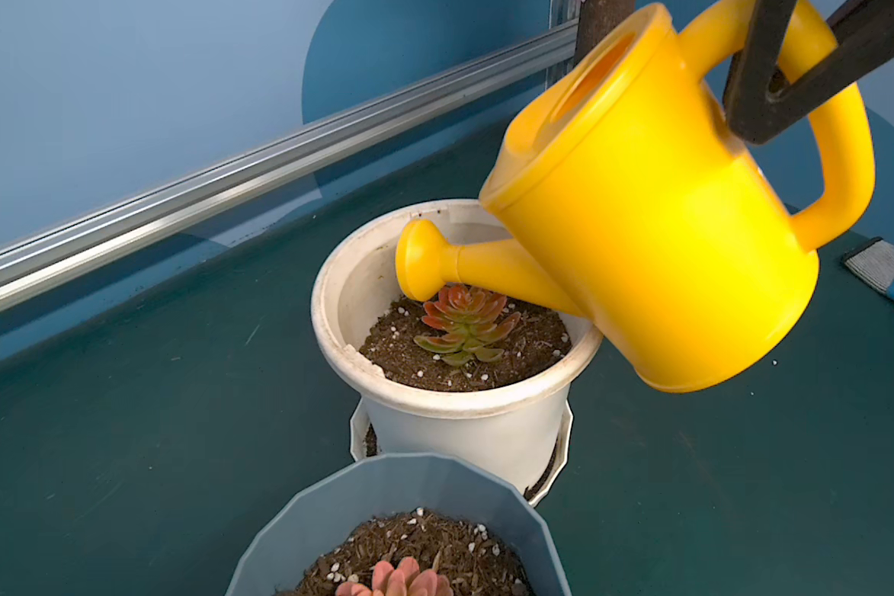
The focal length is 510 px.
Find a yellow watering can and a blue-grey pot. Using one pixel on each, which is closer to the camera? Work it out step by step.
Yellow watering can: pixel (660, 243), depth ≈ 18.6 cm
Blue-grey pot: pixel (386, 485), depth ≈ 25.0 cm
Compare the depths: 18.6 < 25.0
Closer to the camera: yellow watering can
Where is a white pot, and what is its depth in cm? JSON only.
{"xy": [498, 427], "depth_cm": 26.5}
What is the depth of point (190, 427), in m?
0.389
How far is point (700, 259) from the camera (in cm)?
18.9
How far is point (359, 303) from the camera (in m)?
0.317
